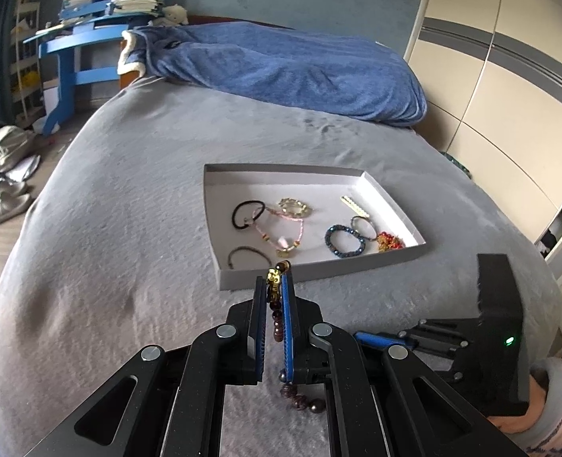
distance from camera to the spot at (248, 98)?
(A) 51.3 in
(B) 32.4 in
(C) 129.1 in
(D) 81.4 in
B

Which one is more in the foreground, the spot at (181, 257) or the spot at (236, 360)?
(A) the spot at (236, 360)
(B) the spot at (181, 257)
A

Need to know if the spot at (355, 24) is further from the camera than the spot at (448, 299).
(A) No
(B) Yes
B

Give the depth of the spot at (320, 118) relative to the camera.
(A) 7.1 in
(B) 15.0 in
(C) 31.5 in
C

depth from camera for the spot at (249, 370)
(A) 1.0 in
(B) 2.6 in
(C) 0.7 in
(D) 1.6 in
B

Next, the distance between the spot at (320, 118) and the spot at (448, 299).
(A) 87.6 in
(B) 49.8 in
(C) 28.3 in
C

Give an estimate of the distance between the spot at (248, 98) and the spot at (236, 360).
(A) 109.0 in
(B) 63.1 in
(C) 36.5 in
C

